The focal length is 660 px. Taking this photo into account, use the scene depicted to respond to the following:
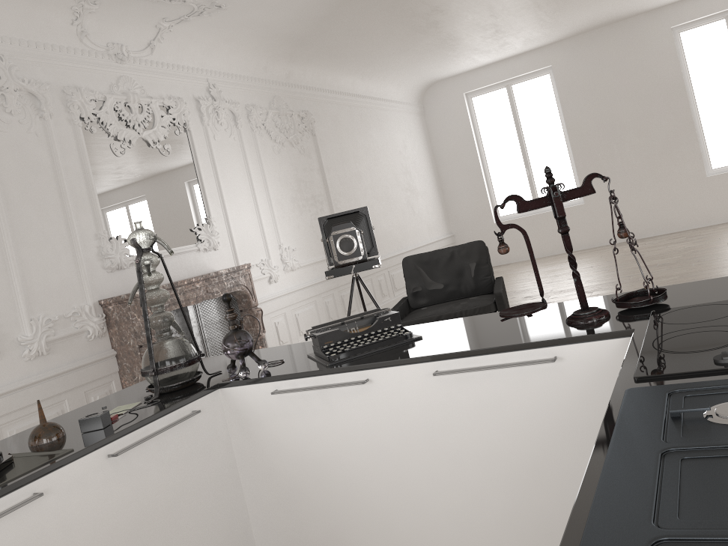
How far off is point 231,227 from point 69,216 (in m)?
2.07

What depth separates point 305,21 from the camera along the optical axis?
7508mm

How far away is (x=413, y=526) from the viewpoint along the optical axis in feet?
7.18

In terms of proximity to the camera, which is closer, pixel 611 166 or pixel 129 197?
pixel 129 197

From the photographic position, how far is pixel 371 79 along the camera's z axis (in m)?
10.8

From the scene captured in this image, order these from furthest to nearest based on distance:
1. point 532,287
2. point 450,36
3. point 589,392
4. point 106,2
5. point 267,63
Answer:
point 450,36, point 532,287, point 267,63, point 106,2, point 589,392

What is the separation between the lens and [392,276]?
10568 mm

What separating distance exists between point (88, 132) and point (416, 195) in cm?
712

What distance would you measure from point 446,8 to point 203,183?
389 centimetres

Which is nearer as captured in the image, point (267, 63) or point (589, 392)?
point (589, 392)

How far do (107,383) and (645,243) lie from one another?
8.69m

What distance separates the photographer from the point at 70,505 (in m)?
1.88

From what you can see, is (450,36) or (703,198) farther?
(703,198)

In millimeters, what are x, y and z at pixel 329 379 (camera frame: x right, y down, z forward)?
(-113, 352, 2241)

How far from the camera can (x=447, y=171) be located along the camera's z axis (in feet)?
43.1

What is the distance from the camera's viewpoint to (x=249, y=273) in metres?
6.70

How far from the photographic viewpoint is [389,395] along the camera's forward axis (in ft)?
7.05

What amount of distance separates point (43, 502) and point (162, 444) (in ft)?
1.42

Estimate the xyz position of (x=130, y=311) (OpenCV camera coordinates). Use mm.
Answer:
(-1918, 316, 5507)

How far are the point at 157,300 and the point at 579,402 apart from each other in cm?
154

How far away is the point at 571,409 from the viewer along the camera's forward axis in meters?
1.89

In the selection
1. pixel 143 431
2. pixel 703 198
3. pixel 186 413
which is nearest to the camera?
pixel 143 431

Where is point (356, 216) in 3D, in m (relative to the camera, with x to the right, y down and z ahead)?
(-0.08, -0.55, 6.42)
